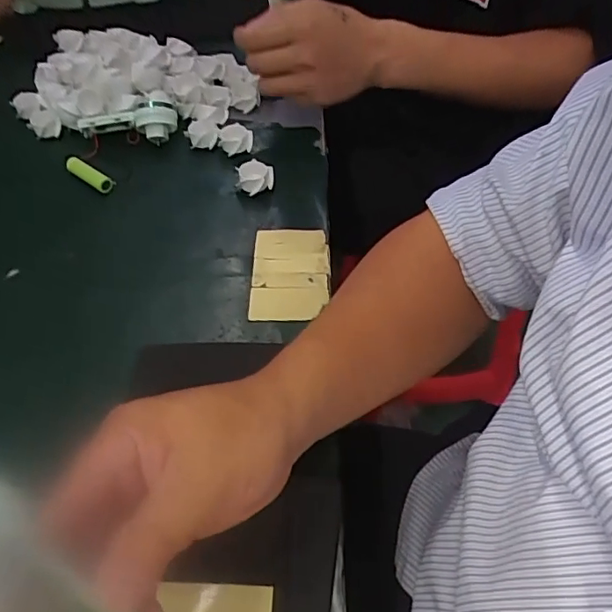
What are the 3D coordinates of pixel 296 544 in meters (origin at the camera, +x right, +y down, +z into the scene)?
(-0.006, 0.146, 0.336)

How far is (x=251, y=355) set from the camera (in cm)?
37.7

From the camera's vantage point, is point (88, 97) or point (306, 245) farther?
point (88, 97)

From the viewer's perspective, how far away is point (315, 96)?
1.684ft

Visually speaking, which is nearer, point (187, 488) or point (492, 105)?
point (187, 488)

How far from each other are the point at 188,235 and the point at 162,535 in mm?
339

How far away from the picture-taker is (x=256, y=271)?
42.4cm

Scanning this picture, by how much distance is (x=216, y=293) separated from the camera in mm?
411

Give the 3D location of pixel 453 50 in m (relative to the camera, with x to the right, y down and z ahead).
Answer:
(0.141, -0.244, 0.523)

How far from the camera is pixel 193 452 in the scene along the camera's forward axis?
217mm

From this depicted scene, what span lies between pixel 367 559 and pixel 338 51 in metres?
0.431

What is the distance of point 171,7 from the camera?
2.424 feet

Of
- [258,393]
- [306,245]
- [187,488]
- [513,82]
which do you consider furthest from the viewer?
[513,82]

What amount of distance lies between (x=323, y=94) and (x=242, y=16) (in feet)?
0.967

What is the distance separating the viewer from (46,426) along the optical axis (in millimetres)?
387

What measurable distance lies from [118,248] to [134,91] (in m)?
0.153

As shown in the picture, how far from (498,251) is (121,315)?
0.858 ft

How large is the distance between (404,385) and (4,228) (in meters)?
0.390

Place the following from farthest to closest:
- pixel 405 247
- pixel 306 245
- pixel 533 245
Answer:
pixel 306 245 > pixel 405 247 > pixel 533 245

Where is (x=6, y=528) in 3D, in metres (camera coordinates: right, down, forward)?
(-0.089, 0.066, 0.163)

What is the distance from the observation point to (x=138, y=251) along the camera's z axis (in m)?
0.518

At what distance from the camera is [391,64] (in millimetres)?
523

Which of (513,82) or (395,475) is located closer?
(395,475)
